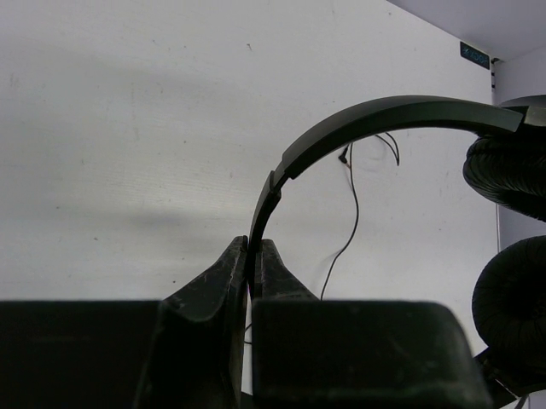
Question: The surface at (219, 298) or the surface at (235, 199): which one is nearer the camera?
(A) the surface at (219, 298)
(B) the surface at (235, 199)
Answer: (A)

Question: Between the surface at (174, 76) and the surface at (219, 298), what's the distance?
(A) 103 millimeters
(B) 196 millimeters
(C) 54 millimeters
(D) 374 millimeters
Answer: (D)

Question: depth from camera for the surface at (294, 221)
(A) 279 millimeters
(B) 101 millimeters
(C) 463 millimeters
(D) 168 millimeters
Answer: (C)

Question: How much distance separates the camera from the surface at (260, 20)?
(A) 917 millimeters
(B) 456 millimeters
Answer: (B)

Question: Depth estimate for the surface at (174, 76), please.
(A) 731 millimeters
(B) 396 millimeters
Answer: (B)

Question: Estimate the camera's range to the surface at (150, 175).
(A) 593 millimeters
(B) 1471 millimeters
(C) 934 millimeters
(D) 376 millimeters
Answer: (D)

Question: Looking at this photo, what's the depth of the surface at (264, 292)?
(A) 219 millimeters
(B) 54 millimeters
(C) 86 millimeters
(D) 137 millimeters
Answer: (C)

